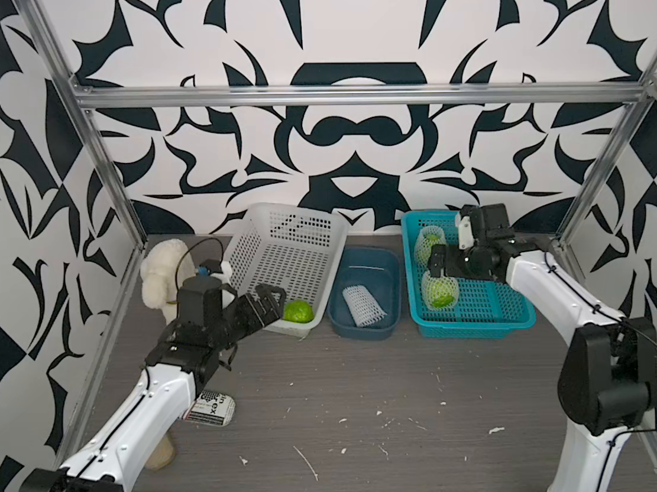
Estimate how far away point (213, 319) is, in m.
0.66
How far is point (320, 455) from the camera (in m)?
0.87
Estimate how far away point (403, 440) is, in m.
0.89
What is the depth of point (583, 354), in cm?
52.5
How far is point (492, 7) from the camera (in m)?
0.83
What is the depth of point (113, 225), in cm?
115.8
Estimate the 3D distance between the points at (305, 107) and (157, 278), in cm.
48.4
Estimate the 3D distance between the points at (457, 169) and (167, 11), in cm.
72.0
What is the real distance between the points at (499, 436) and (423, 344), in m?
0.24
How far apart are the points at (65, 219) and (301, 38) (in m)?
0.61
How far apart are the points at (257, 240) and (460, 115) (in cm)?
57.5
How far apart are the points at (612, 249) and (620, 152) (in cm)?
22.6
